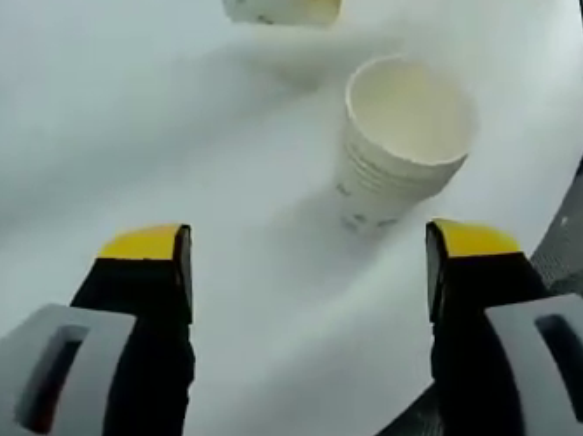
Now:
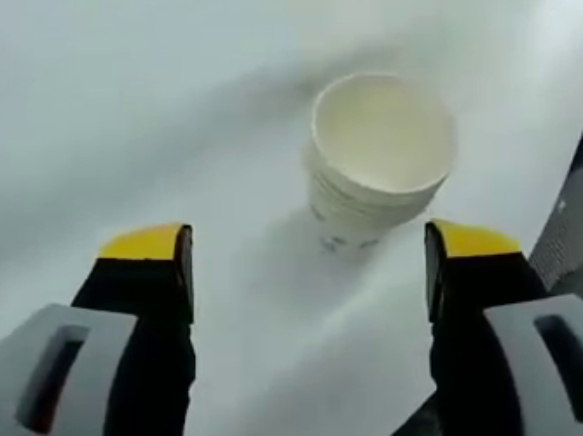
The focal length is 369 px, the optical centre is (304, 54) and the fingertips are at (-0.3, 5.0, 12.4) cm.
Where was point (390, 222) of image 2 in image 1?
[412, 197]
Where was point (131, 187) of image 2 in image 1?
[147, 166]
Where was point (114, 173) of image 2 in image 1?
[130, 152]
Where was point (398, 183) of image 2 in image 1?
[425, 156]
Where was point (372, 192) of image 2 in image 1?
[400, 162]
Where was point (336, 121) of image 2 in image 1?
[369, 96]
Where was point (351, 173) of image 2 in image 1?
[383, 145]
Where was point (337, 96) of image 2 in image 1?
[368, 76]
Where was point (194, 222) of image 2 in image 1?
[198, 215]
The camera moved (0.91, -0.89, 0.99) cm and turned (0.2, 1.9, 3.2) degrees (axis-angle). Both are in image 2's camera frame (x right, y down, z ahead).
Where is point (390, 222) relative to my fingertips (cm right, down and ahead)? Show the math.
In image 1: (412, 197)
Lens distortion: too large to triangulate
Depth ≈ 16.9 cm
Right of the camera ≈ 4.3 cm
Down from the camera ≈ 8.5 cm
From the fingertips = (right, down, depth) - fingertips = (4.3, 8.5, 16.9) - (-0.3, 5.0, 12.4) = (4.6, 3.5, 4.5) cm
Between the fingers? no
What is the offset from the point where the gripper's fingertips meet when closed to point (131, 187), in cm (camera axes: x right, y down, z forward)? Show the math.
In image 1: (147, 166)
Lens distortion: too large to triangulate
Depth ≈ 24.7 cm
Right of the camera ≈ -13.2 cm
Down from the camera ≈ 10.2 cm
From the fingertips = (right, down, depth) - fingertips = (-13.2, 10.2, 24.7) - (-0.3, 5.0, 12.4) = (-12.9, 5.2, 12.3) cm
Between the fingers? no
